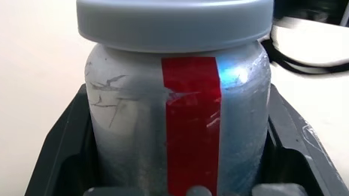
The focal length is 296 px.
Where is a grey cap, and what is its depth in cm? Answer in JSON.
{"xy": [175, 16], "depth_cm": 7.0}
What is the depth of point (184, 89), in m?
0.072
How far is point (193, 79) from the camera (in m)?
0.072
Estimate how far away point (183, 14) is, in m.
0.069
